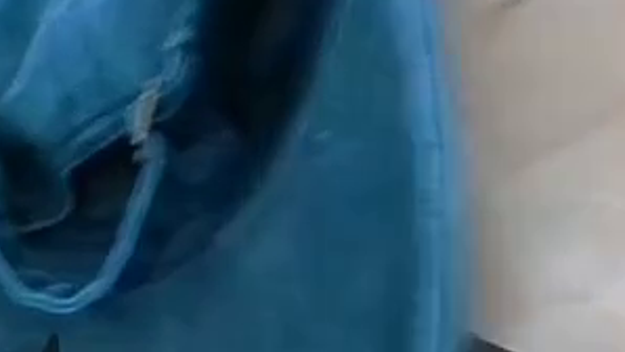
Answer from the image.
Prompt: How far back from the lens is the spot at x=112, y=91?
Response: 16.1 cm

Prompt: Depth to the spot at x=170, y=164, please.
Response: 14.6 cm

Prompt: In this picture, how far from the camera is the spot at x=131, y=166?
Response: 16.2 cm

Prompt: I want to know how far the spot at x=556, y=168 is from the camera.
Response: 15.4 cm

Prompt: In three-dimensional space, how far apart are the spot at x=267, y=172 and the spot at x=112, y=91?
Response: 4.6 cm

